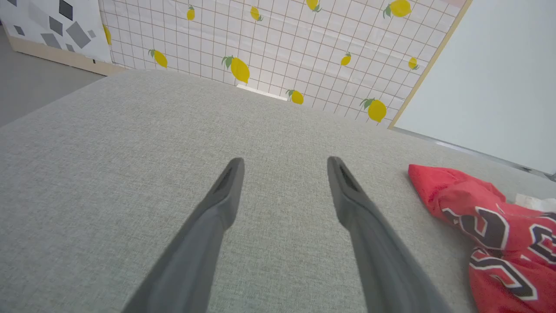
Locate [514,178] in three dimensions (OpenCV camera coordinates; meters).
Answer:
(0.439, 0.056, 0.370)

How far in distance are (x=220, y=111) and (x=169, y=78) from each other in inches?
5.42

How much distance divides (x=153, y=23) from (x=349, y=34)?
0.730 m

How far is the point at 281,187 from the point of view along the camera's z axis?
0.682ft

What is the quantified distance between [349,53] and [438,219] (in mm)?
690

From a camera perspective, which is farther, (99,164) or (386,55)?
(386,55)

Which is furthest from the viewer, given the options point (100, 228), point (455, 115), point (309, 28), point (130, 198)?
point (455, 115)

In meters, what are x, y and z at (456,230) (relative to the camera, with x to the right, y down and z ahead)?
(0.189, 0.087, 0.217)

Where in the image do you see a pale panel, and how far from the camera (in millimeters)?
[499, 78], 906 millimeters

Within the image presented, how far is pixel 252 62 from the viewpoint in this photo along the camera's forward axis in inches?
32.50

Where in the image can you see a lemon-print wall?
(278,52)

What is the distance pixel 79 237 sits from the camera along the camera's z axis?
13.7 centimetres

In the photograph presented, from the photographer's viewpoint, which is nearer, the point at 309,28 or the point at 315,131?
the point at 315,131

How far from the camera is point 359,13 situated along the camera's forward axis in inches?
27.04

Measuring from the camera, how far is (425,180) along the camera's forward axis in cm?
24.4

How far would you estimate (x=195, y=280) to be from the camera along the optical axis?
0.189 feet

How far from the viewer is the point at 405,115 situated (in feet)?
3.470

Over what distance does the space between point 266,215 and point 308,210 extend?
4.0 cm

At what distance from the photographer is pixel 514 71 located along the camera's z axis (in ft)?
2.888
